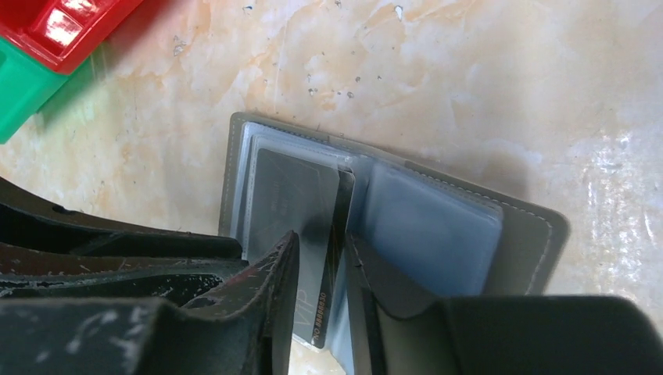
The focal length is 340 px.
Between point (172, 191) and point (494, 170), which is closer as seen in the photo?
point (494, 170)

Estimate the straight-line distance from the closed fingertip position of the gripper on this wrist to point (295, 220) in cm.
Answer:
1.8

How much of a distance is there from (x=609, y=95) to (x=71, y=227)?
0.689ft

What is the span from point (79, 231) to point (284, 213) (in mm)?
88

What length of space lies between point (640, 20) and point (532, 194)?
0.206 feet

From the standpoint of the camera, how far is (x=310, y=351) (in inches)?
7.06

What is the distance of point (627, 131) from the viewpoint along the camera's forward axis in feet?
0.361

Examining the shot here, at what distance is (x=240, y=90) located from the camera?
18.6 centimetres

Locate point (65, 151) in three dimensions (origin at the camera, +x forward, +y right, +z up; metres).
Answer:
(0.281, -0.224, 0.032)

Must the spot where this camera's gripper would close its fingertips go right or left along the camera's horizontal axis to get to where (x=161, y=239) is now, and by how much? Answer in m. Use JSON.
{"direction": "left", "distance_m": 0.077}

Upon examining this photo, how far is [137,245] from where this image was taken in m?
0.156

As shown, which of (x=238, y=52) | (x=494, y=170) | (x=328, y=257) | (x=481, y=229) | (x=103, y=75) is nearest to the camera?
(x=481, y=229)

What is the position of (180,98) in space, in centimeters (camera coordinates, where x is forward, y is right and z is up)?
(20.9, -9.4, 5.7)

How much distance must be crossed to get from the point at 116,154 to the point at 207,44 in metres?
0.116

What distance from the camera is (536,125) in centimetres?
12.2

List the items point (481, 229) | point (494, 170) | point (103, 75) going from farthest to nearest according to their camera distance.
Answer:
point (103, 75) > point (494, 170) > point (481, 229)

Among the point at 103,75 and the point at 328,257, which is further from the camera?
the point at 103,75

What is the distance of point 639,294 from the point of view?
112 mm

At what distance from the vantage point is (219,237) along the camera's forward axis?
0.175 meters

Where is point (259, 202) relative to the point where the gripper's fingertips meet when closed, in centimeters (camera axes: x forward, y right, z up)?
(2.5, -3.3, 1.4)

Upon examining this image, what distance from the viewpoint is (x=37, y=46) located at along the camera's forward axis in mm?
201

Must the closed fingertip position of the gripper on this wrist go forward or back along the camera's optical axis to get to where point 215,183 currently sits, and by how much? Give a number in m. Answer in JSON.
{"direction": "forward", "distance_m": 0.052}

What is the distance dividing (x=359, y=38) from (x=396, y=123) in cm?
4.2

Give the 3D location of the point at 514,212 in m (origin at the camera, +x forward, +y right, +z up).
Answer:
(0.123, 0.067, -0.008)

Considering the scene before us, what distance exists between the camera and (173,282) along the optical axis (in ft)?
0.457

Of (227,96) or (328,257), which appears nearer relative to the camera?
(328,257)

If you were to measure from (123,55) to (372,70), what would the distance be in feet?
0.616
